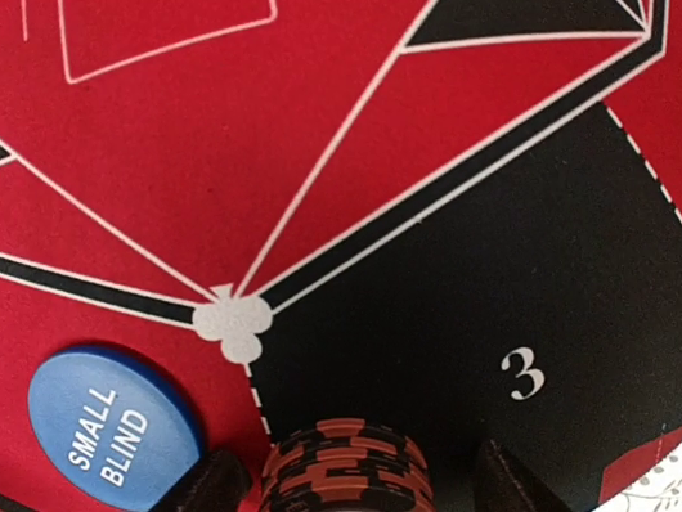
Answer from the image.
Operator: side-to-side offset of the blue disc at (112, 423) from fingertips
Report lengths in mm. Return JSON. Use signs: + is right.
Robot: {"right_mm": -57}
